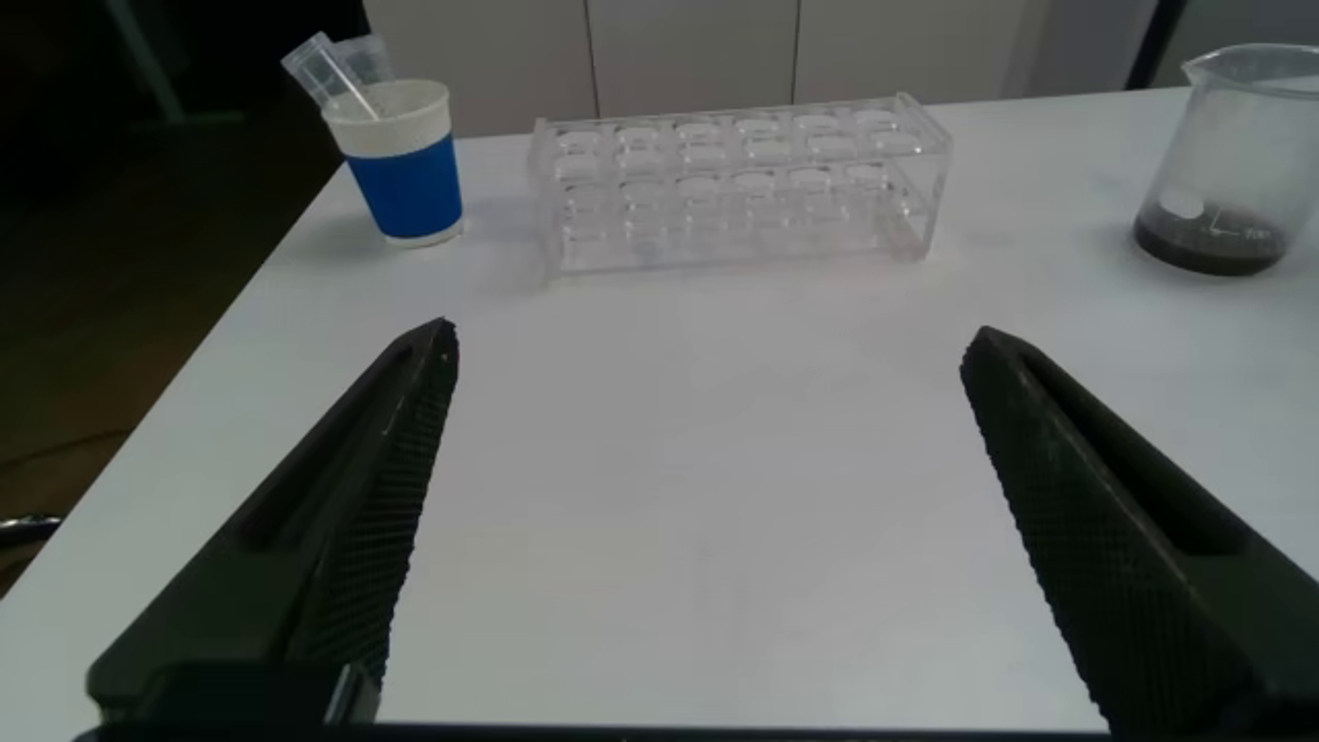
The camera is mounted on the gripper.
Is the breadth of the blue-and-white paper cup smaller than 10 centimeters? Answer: yes
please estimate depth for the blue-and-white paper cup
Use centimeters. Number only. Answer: 40.5
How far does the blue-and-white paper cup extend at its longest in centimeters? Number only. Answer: 10.8
